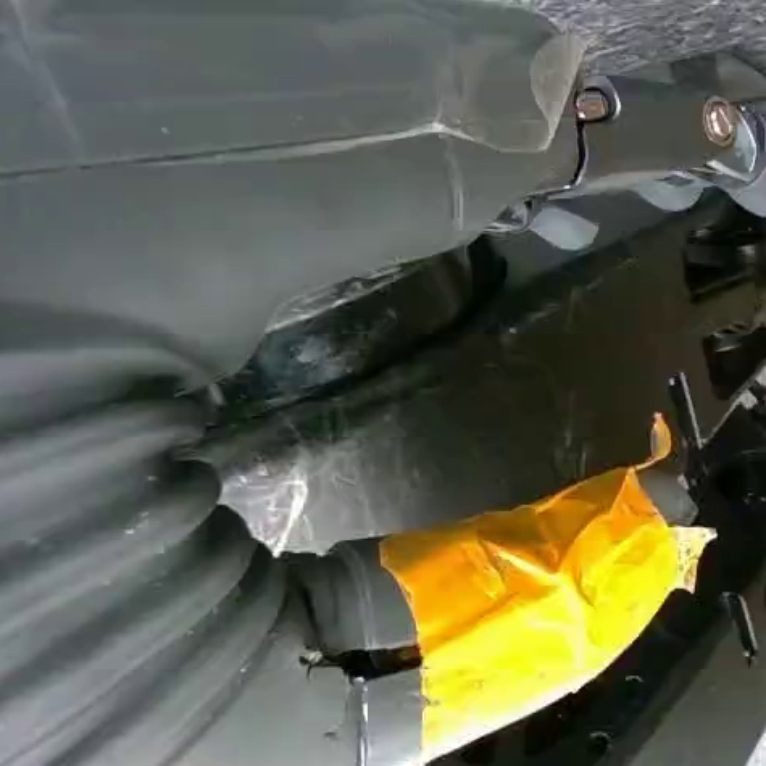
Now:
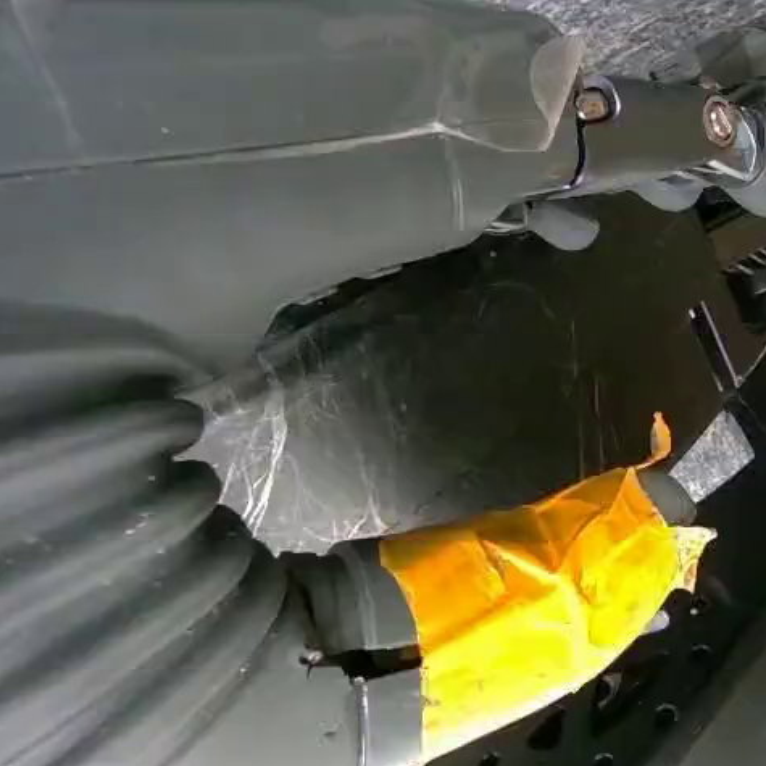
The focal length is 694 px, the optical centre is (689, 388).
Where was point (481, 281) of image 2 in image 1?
[498, 356]
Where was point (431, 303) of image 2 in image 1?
[452, 377]
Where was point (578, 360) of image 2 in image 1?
[571, 428]
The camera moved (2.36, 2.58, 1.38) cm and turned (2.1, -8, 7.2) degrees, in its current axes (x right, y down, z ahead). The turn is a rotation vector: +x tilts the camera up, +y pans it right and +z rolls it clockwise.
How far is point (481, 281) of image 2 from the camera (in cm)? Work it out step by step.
Same point in image 1: (498, 356)
Lens distortion: small
Corrected for the turn = (498, 356) rotated by (-2.1, 8, -7.2) degrees = (598, 399)
Shift in y = 399 - 281 = 118 px
Pixels from centre = 399 - 388 = 11 px
Depth = (focal length * move down - pixels from centre * move ahead) / shift = (694 * 2.58 - 11 * 1.38) / 118 = (1790.52 - 15.18) / 118 = 1775.34 / 118 = 15.0 cm
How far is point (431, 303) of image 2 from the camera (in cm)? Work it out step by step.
Same point in image 1: (452, 377)
Lens distortion: small
Corrected for the turn = (452, 377) rotated by (-2.1, 8, -7.2) degrees = (558, 425)
Shift in x = 558 - 431 = 127 px
Pixels from centre = 558 - 689 = -131 px
Depth = (focal length * move right - pixels from centre * move ahead) / shift = (694 * 2.36 - (-131) * 1.38) / 127 = (1637.84 - (-180.78)) / 127 = 1818.62 / 127 = 14.3 cm
